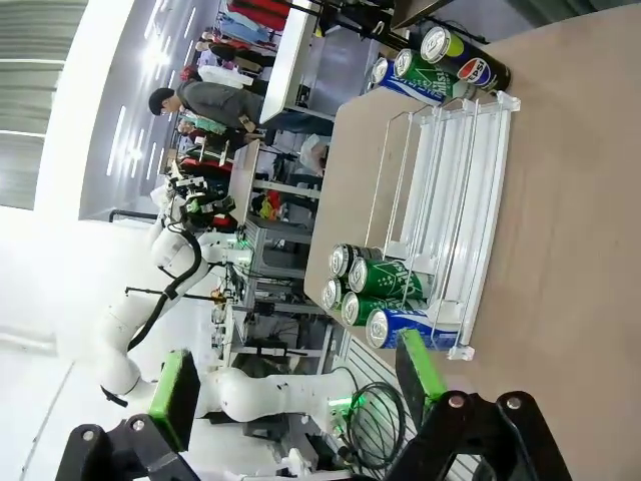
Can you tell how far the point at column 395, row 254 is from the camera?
62.0 cm.
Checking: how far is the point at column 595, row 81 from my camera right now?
31.8 cm.
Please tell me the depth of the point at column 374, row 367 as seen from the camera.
95.6 cm.
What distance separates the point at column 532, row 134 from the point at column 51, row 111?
451.6 cm.
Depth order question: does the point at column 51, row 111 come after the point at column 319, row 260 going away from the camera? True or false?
True.
